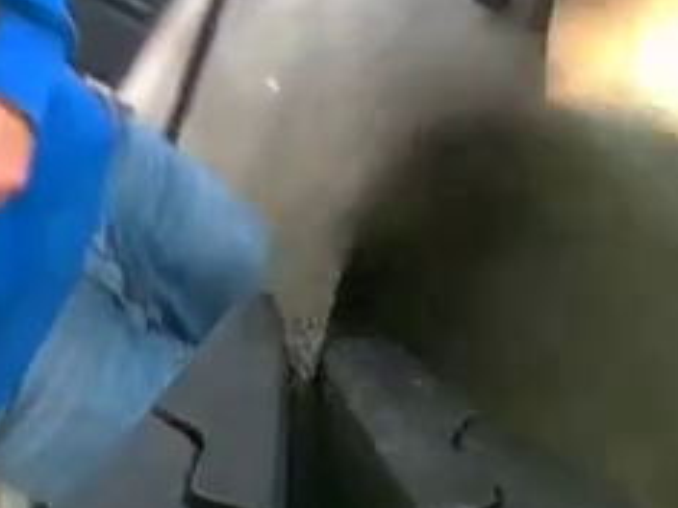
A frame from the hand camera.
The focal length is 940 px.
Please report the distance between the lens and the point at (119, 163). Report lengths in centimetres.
80.3 cm

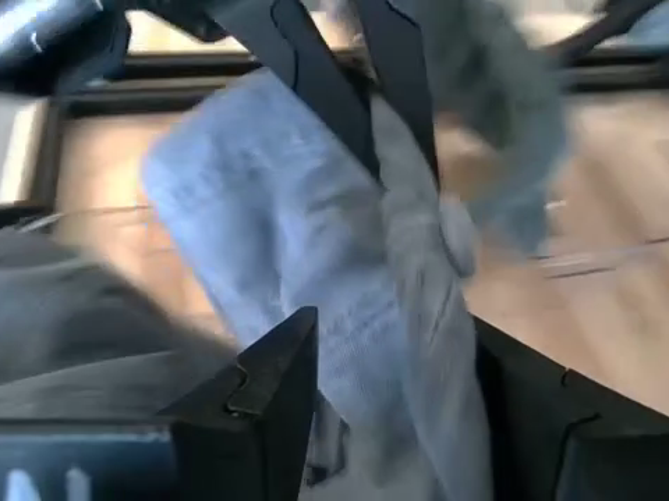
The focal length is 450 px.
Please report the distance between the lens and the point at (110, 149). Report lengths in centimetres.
42.6 cm

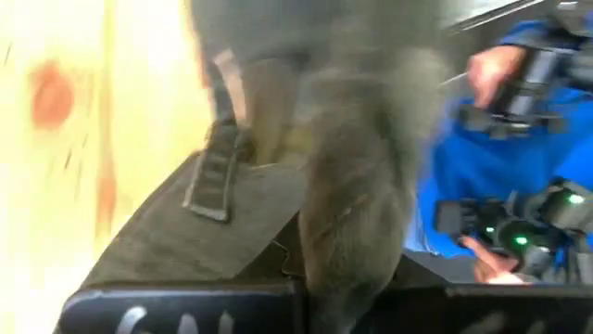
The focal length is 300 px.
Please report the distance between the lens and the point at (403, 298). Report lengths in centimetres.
5.0 cm

